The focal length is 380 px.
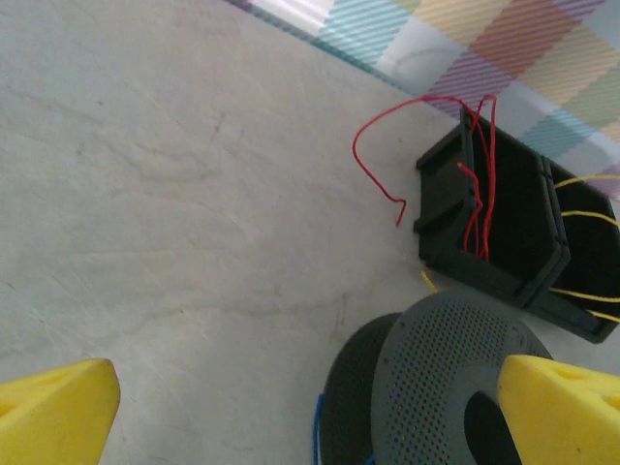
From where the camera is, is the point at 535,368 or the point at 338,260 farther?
the point at 338,260

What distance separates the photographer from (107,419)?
0.090 meters

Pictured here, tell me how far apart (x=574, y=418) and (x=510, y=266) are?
0.375 meters

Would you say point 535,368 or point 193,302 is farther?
point 193,302

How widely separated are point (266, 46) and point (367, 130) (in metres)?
0.148

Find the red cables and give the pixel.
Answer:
[492, 182]

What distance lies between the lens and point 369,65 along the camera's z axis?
51.5 cm

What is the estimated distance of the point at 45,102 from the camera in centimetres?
28.3

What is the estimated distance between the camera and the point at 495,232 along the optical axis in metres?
0.444

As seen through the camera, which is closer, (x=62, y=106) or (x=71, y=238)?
(x=71, y=238)

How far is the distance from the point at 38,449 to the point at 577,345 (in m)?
0.534

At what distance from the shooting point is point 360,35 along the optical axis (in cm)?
48.2

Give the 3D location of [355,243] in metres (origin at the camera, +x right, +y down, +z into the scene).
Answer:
(0.048, 0.009, 0.359)

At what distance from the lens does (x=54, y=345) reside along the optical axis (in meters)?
0.221

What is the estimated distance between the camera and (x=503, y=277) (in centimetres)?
36.8

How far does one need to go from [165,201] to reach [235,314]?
10.2 cm

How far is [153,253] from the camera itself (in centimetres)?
27.0

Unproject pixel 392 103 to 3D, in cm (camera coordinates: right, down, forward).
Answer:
(11.5, -17.0, 49.3)
